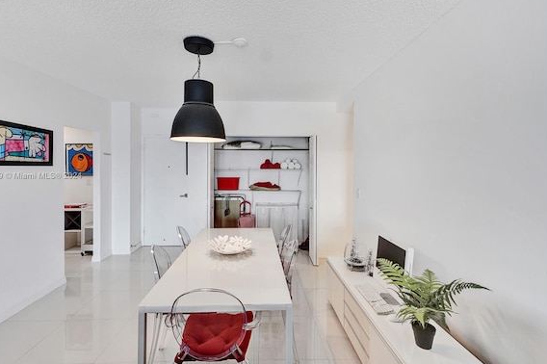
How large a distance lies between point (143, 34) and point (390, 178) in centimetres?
247

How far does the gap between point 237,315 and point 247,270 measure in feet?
1.06

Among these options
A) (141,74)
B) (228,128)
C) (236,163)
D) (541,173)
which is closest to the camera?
(541,173)

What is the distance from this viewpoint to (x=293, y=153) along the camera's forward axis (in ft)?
19.1

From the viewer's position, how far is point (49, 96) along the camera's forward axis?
347 centimetres

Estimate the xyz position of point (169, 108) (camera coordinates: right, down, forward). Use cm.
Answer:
(-181, -128, 524)

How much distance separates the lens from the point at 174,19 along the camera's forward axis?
83.2 inches

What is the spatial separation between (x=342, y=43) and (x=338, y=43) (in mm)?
33

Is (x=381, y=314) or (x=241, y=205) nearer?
(x=381, y=314)

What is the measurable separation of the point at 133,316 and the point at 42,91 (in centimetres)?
266

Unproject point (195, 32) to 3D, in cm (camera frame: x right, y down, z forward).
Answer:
(-60, -116, 232)

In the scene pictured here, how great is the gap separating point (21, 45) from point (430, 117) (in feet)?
11.3

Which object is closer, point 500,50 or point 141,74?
point 500,50

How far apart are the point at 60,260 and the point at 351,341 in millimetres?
3524

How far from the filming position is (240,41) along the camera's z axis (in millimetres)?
2480

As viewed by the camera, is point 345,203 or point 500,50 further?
point 345,203

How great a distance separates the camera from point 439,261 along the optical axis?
214cm

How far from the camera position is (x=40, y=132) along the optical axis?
3.31m

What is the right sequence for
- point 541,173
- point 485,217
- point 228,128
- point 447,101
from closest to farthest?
point 541,173 → point 485,217 → point 447,101 → point 228,128

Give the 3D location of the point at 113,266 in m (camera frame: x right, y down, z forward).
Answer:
(-2.35, 1.23, 4.43)

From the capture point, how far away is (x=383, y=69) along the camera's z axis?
3089mm

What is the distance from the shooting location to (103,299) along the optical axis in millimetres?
3333

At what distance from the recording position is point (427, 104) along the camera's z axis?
2.28 m
